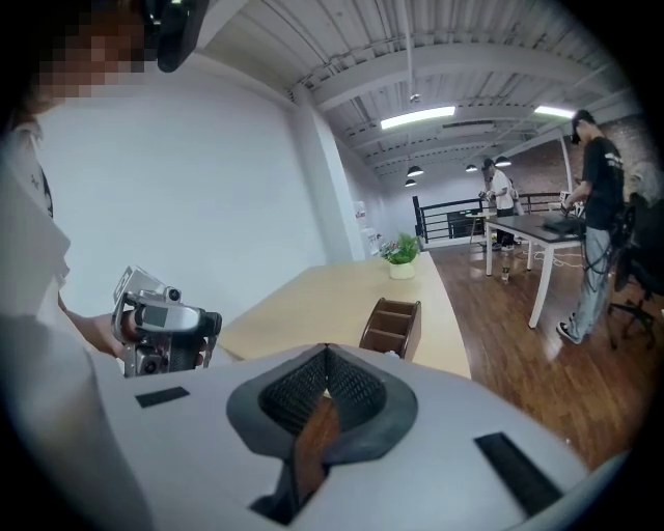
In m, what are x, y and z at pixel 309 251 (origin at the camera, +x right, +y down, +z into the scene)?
(-0.203, -0.098, 1.361)

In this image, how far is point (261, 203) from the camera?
3.204ft

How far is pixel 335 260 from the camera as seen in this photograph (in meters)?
1.674

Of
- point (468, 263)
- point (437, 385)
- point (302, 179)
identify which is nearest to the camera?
point (437, 385)

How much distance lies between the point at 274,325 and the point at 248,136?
1.266 metres

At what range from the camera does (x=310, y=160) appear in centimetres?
140.5

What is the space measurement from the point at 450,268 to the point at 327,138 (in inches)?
91.27

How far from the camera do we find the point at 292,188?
1.232 m

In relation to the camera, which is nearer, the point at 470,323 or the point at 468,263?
the point at 470,323

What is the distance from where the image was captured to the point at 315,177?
1.453 m

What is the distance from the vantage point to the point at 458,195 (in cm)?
325.0

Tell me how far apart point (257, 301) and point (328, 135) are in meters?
1.785

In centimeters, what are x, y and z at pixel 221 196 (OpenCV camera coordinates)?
(-63.3, -37.7, 74.5)

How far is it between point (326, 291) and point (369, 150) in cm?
371.4

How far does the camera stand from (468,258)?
79.37 inches

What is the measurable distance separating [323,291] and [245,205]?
71.2cm

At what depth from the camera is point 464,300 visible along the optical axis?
133.3 cm

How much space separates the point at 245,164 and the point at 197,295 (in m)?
0.856

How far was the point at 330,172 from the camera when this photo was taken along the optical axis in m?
1.391

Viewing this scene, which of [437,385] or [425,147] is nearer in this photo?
[437,385]

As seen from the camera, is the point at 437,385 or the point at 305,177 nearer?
the point at 437,385

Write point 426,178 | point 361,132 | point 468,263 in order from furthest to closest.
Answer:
point 426,178, point 361,132, point 468,263

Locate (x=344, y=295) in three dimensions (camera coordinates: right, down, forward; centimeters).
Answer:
(6.1, 16.3, 77.4)
